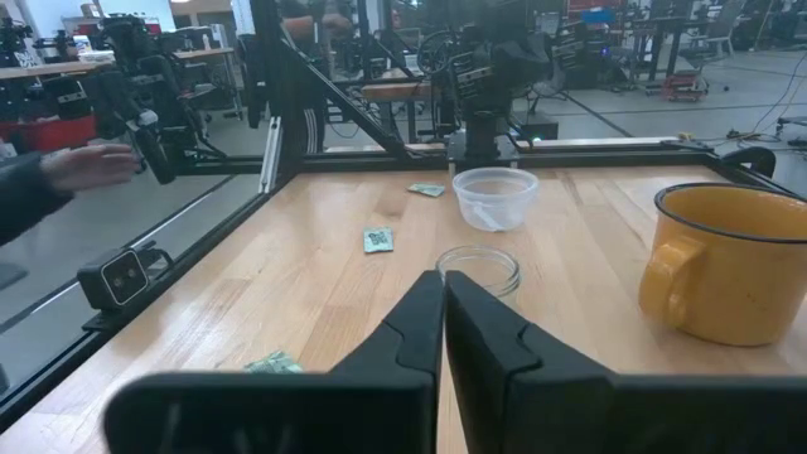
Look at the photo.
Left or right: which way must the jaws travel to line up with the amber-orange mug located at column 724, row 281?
right
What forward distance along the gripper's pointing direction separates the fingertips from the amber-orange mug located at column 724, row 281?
15.2 centimeters
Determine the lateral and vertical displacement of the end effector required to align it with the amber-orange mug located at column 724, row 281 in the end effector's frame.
21.0 centimeters to the right, then 7.8 centimeters down
